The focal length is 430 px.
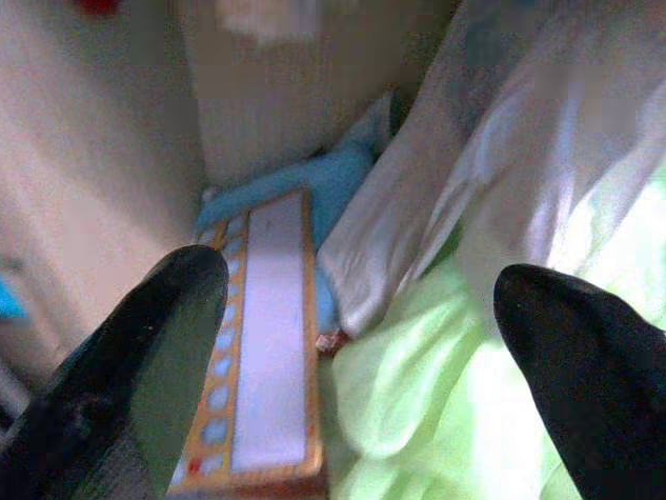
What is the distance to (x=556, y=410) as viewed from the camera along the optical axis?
81 mm

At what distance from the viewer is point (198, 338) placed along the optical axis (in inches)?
3.31

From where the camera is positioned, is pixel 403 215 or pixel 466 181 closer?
pixel 466 181

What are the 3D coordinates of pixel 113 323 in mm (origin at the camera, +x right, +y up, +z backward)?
(-35, -12, -67)

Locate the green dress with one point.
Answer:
[438,388]

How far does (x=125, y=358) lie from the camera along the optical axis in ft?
0.200

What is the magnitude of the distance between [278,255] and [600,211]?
1.429ft

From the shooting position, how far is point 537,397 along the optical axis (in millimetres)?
89

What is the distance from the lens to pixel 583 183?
24.7 cm

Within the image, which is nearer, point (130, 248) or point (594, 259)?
point (594, 259)

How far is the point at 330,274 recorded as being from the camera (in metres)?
0.559

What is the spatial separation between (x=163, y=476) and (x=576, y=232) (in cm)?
25.4

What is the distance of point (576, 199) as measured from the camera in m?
0.250

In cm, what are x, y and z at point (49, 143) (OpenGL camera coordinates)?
(-25.7, 9.7, -38.8)

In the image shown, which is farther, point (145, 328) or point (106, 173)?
point (106, 173)

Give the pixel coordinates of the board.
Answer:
[267, 346]

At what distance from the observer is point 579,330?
2.85 inches

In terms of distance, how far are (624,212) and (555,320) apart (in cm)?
20.5

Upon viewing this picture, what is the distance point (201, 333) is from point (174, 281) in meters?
0.012
